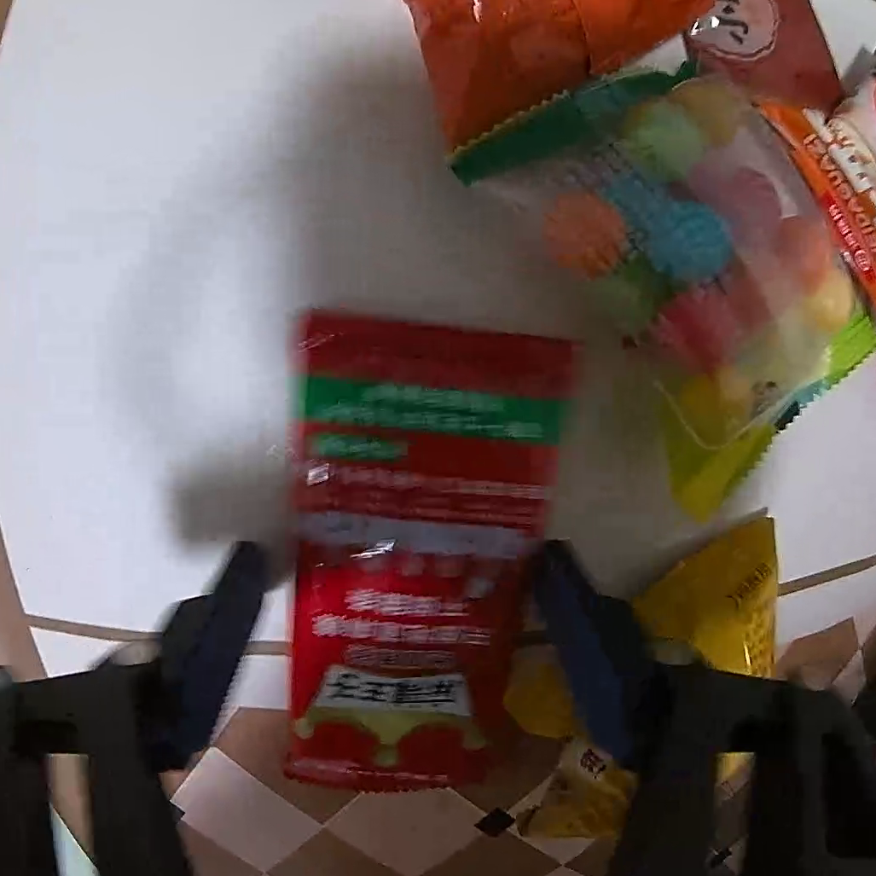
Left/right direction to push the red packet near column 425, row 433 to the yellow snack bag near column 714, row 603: right.
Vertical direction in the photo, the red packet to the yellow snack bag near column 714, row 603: down.
